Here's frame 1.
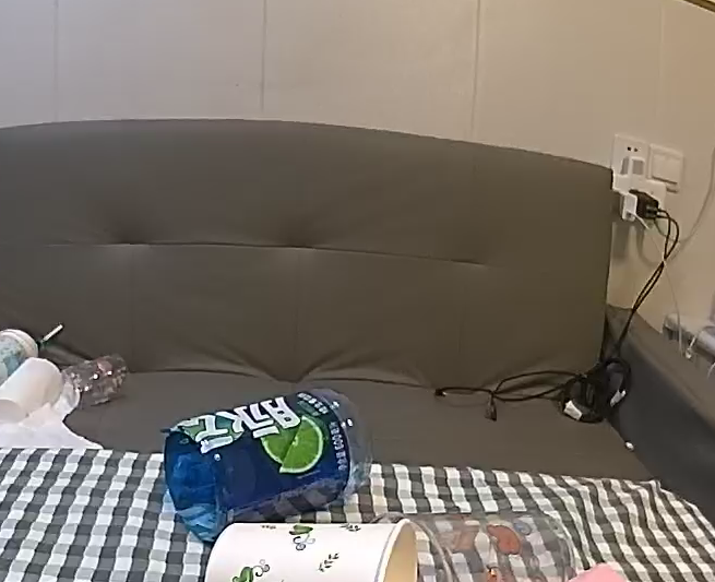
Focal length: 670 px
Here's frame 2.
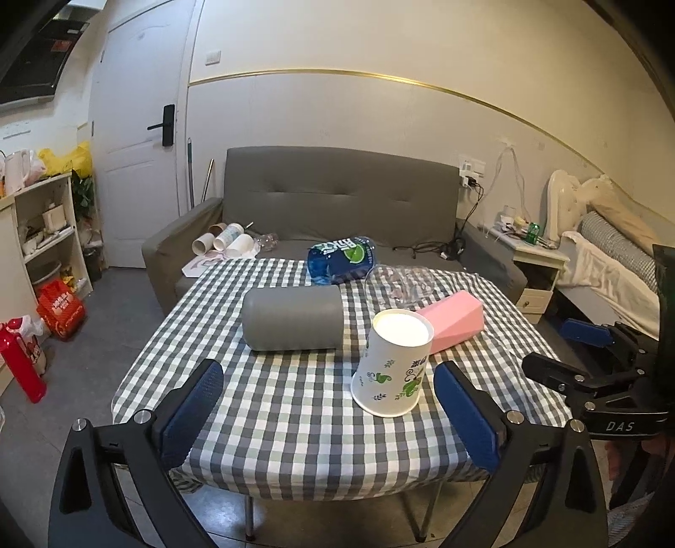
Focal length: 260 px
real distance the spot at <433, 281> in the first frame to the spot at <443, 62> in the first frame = 16.6 inches.
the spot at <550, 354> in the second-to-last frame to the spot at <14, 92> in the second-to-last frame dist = 43.8 inches.
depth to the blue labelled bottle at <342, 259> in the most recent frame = 15.4 inches.
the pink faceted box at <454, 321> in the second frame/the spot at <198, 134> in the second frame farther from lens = The spot at <198, 134> in the second frame.
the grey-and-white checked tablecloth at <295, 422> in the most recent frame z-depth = 7.9 inches.
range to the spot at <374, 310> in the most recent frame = 14.3 inches.
